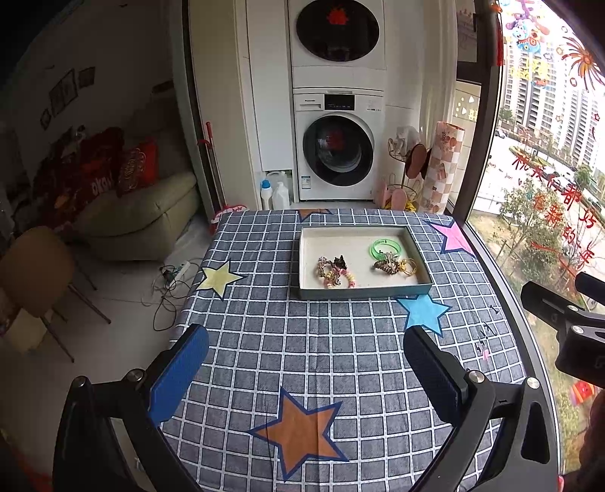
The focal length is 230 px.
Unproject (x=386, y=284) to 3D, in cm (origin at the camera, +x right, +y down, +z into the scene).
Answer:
(18.0, 5.7, 49.1)

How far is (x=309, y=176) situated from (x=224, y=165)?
63.7 cm

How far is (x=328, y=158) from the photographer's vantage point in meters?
1.47

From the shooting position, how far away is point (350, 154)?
138.7 centimetres

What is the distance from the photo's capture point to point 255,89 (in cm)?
118.8

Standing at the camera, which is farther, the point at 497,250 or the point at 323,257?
the point at 497,250

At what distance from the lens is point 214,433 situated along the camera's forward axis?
282 mm

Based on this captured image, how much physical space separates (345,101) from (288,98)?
364 millimetres

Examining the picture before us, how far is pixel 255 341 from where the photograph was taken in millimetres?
414

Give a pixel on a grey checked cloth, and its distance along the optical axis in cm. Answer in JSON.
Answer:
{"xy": [303, 341], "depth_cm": 41.1}

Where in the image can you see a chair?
(34,273)

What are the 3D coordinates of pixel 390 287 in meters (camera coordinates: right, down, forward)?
(0.173, 0.057, 0.450)

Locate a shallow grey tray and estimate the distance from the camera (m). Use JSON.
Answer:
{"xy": [363, 292], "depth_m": 0.460}

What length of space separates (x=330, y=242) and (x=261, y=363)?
35.0 centimetres

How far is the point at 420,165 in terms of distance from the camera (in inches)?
48.27

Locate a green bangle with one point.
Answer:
(385,248)

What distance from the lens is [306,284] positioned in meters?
0.50

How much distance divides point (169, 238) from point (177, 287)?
0.30 metres

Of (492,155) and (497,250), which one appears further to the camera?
(497,250)

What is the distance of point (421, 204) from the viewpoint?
50.03 inches

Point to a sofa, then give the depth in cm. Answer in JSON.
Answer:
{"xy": [144, 212], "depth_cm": 100.0}

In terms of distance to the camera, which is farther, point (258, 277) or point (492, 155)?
point (492, 155)
